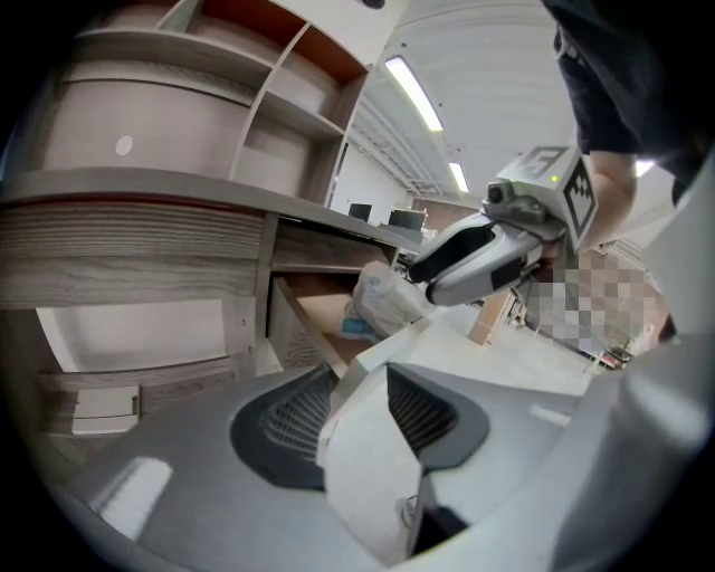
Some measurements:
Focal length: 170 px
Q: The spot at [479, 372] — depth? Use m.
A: 1.151 meters.
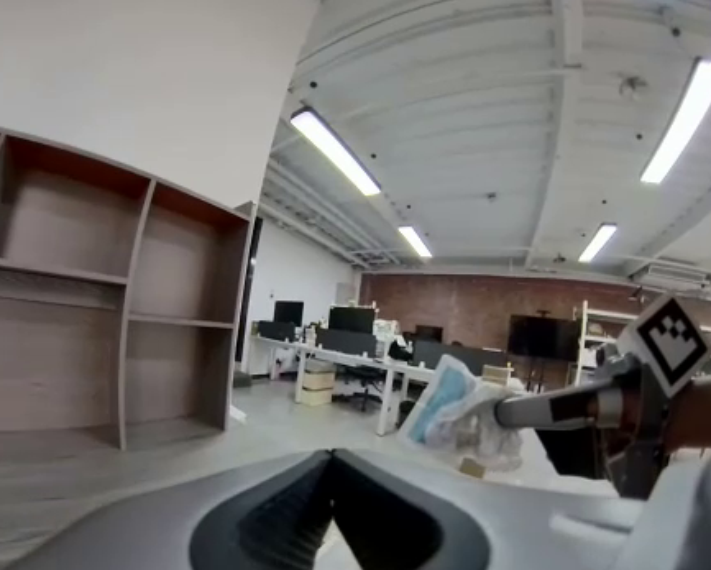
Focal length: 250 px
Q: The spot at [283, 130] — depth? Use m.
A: 2.130 meters.
